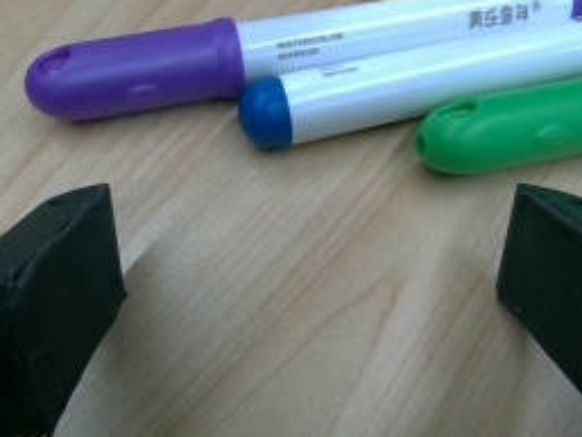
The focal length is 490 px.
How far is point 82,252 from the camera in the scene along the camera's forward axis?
0.242 feet

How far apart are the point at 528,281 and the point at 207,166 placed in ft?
0.23

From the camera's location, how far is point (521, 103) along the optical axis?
10.3cm

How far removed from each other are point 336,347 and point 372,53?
6.6cm

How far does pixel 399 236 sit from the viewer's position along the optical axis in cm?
10.7

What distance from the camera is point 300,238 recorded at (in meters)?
0.11

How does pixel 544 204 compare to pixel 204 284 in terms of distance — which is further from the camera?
pixel 204 284

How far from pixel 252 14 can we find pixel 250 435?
10.4cm

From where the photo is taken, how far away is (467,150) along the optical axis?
3.98 inches

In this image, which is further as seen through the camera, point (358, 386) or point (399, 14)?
point (399, 14)

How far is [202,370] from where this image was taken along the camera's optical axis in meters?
0.09

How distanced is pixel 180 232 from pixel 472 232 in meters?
0.06

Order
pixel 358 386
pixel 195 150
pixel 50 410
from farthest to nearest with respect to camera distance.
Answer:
pixel 195 150
pixel 358 386
pixel 50 410

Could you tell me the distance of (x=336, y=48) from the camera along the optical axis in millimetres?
112

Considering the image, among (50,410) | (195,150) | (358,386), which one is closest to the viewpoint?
(50,410)

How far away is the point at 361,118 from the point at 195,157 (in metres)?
0.04

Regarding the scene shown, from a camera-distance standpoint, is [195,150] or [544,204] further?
[195,150]

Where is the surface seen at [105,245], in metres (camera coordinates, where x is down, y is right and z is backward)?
(0.005, -0.031, -0.081)

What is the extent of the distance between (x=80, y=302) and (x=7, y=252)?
1.4 centimetres

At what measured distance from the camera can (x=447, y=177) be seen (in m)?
0.11

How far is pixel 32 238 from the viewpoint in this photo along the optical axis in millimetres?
67

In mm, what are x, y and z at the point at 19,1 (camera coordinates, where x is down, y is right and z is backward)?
(-59, -74, -133)

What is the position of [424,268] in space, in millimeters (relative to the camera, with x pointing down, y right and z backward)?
(11, 28, -104)
